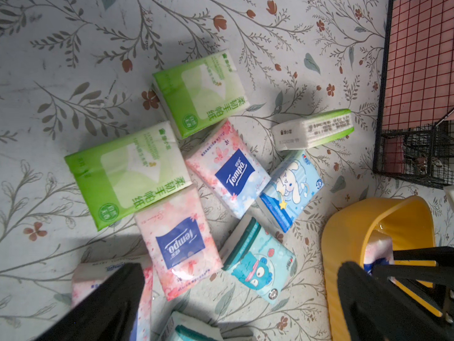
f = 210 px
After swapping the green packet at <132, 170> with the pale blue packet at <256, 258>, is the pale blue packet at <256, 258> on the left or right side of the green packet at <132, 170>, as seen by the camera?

left

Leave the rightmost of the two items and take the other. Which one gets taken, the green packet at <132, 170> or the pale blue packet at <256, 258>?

the green packet

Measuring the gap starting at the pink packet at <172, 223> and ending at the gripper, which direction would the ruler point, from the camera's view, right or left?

right

